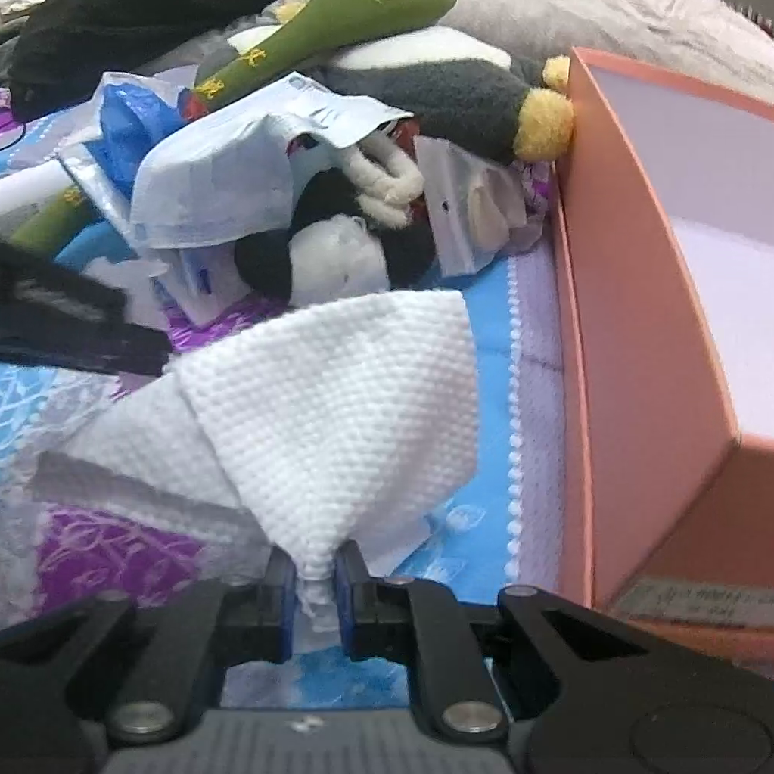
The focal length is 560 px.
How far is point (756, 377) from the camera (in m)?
0.25
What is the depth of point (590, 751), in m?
0.05
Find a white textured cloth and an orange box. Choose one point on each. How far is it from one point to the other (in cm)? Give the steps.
White textured cloth: pixel (323, 426), depth ≈ 14.4 cm
Orange box: pixel (731, 244), depth ≈ 33.0 cm
Gap across the image ≈ 35.2 cm
Depth gap = 33.0 - 14.4 = 18.6 cm
Total distance = √(gap across the image² + depth gap²) = √(35.2² + 18.6²) = 39.8 cm
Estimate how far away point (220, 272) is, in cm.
29.3
